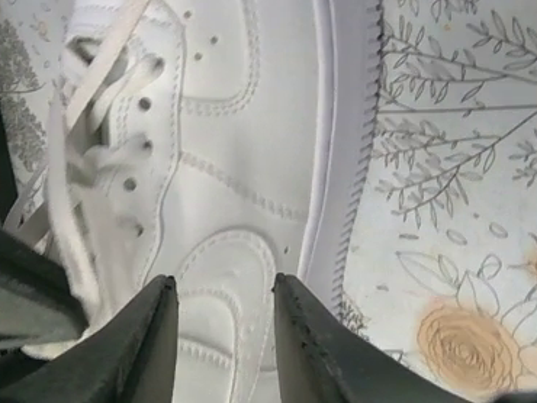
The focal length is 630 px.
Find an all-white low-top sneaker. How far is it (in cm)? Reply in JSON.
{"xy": [215, 105], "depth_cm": 19.3}
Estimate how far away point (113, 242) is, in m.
0.200
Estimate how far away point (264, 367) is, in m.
0.230
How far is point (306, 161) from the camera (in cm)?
20.5
